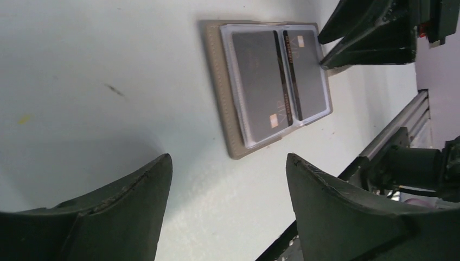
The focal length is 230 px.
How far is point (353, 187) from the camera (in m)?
0.09
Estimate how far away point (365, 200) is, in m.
0.07
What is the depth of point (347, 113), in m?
0.31
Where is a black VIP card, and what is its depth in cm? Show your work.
Pixel: (256, 44)
Edge pixels: (254, 32), (271, 135)
Size in pixels = √((271 - 254)² + (135 - 32)²) = 104 px
Physical size ≈ 8.6 cm
Distance = focal length × physical size / size in pixels = 230 × 8.6 / 104 = 19.0 cm
